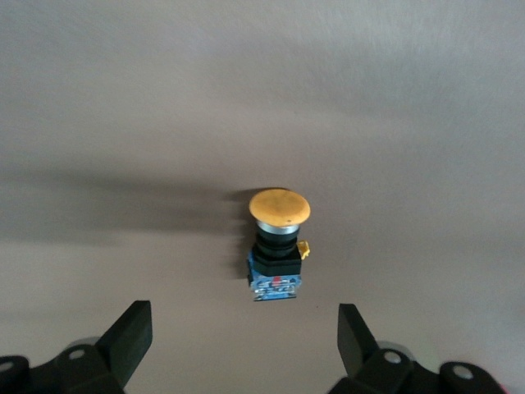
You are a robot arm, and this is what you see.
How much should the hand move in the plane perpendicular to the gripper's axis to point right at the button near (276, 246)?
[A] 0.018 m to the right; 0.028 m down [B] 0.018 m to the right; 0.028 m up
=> [B]
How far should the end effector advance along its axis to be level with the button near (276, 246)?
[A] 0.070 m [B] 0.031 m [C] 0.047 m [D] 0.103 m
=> [C]
